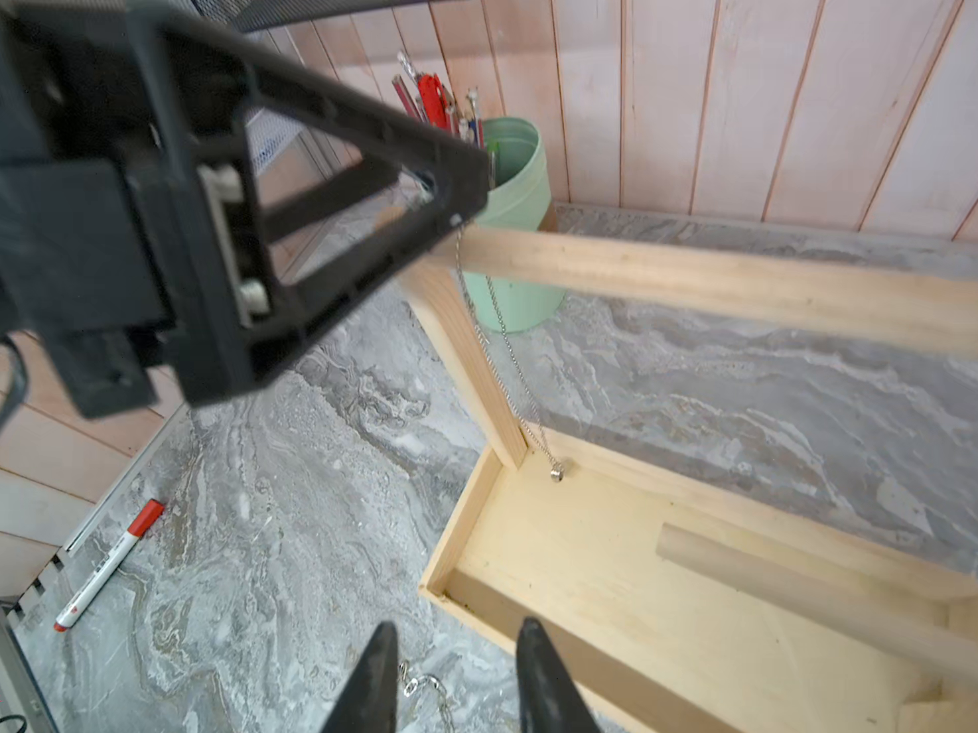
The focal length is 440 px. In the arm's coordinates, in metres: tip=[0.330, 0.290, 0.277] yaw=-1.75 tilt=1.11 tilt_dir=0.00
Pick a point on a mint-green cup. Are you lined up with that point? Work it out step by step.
Mint-green cup: at (524, 310)
Spot straight below the gripper: (594, 704)
Error right in the picture ≈ -0.017 m
Error up in the picture ≈ 0.312 m
Picture right, in the arm's axes = (cos(yaw), sin(yaw)) = (cos(-1.75), sin(-1.75)) = (-0.178, -0.984)
Picture up, in the arm's axes = (-sin(yaw), cos(yaw)) = (0.984, -0.178)
Move = error right × picture right + error up × picture up = -0.017 × (-0.178, -0.984) + 0.312 × (0.984, -0.178) = (0.310, -0.039) m
New position = tip + move = (0.330, 0.290) + (0.310, -0.039) = (0.640, 0.251) m
Distance to move = √(0.310² + (-0.039)²) = 0.312 m
Lined up (within 0.02 m)? 0.312 ≥ 0.02, so no
